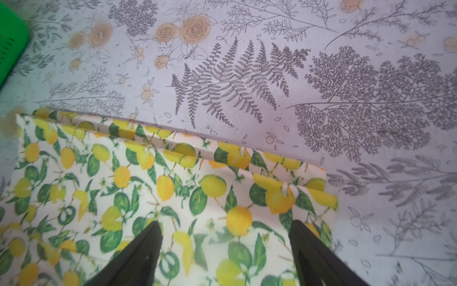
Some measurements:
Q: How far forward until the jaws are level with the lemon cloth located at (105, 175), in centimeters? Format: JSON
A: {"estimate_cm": 8.7}
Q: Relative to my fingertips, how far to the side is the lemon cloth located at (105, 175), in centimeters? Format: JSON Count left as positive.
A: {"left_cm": 14.2}
